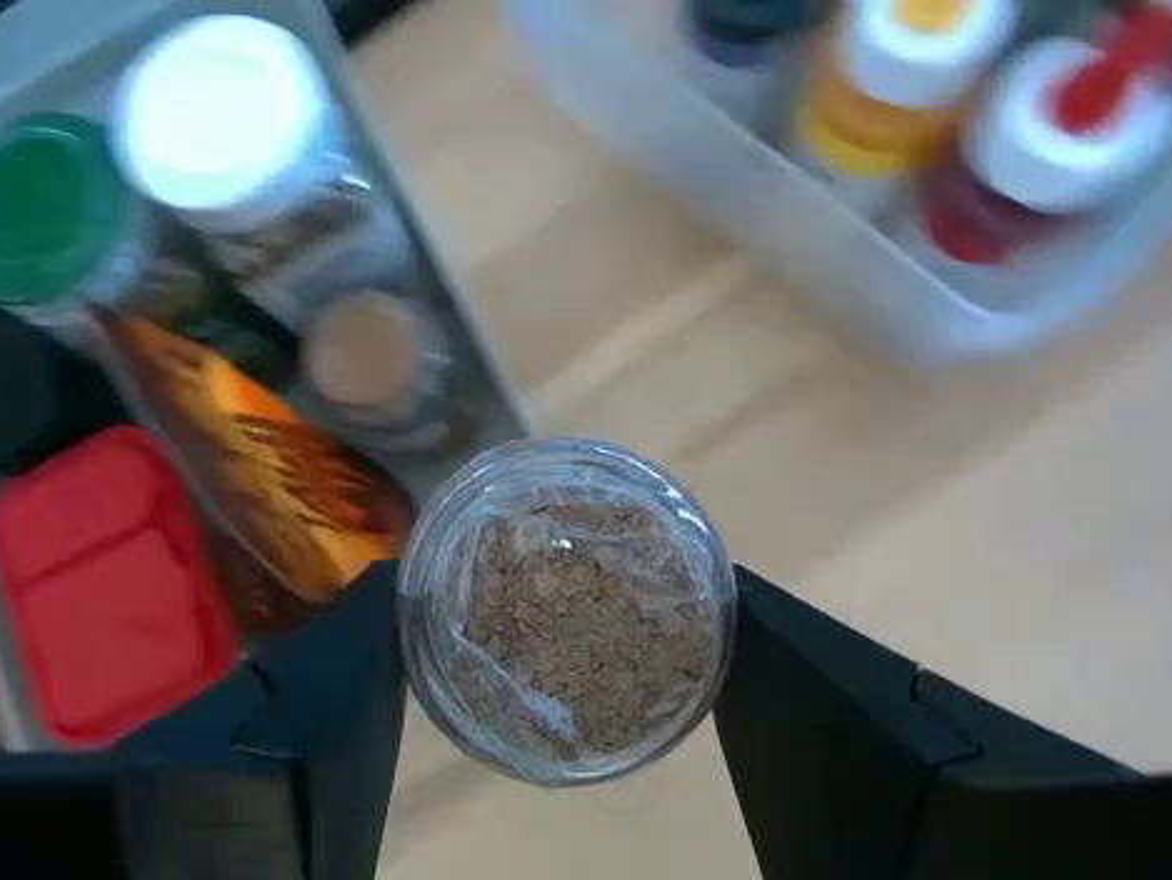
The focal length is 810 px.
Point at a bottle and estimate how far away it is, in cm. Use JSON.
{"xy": [910, 48], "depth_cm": 15.8}
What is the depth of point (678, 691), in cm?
8.6
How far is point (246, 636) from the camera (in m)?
0.180
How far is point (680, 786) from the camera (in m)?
0.231
